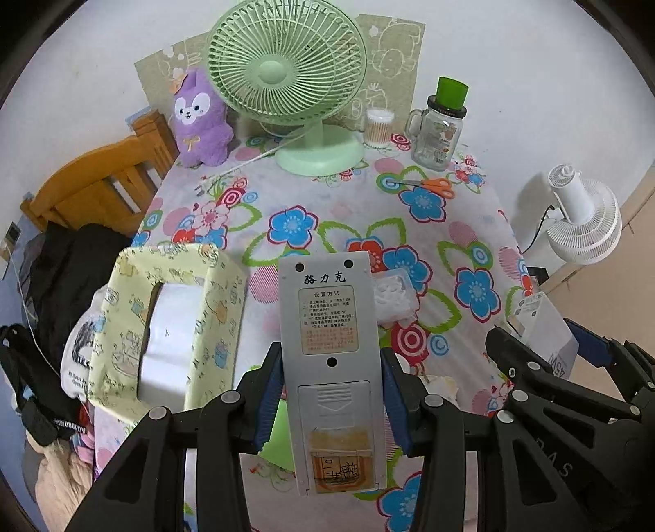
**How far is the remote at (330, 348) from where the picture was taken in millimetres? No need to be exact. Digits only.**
107

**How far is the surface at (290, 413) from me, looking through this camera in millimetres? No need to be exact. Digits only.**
99

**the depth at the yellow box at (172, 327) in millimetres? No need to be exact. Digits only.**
291

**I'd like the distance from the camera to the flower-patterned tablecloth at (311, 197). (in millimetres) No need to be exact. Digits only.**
395

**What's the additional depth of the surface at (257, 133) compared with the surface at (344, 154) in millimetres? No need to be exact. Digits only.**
73

